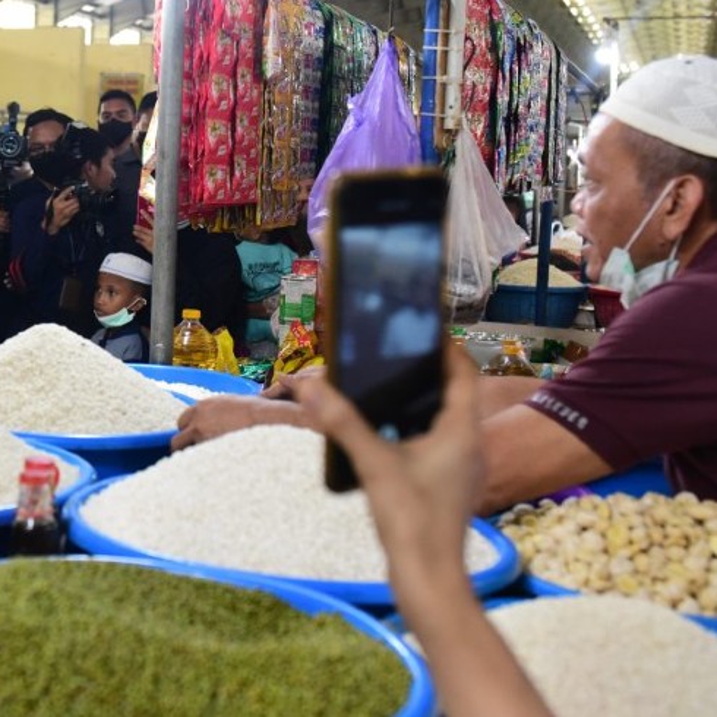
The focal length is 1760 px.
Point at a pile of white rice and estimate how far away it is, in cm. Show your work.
Location: (253, 511)
Endpoints: (89, 499), (493, 549)
Size in pixels = √((493 - 89)² + (549 - 499)²) = 407 px
Real size ≈ 49.1 cm
Distance = focal length · real size / size in pixels = 1760 · 49.1 / 407 = 212.3 cm
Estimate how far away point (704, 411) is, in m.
2.13
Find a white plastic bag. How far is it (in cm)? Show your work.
Location: (474, 233)
Endpoints: (467, 126), (471, 322)
Size in pixels = √((471 - 467)² + (322 - 126)²) = 196 px
Real size ≈ 43.8 cm
Distance = focal length · real size / size in pixels = 1760 · 43.8 / 196 = 393.3 cm
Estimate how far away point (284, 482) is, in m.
2.16
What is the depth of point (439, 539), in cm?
137.0
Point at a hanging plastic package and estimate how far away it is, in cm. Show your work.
Location: (369, 135)
Endpoints: (312, 237), (395, 44)
Size in pixels = √((395 - 312)² + (237 - 44)²) = 210 px
Real size ≈ 44.7 cm
Distance = focal length · real size / size in pixels = 1760 · 44.7 / 210 = 374.6 cm
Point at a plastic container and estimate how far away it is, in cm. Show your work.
Location: (331, 588)
Endpoints: (68, 536), (511, 580)
Size in pixels = √((511 - 68)² + (580 - 536)²) = 445 px
Real size ≈ 52.0 cm
Distance = focal length · real size / size in pixels = 1760 · 52.0 / 445 = 205.7 cm
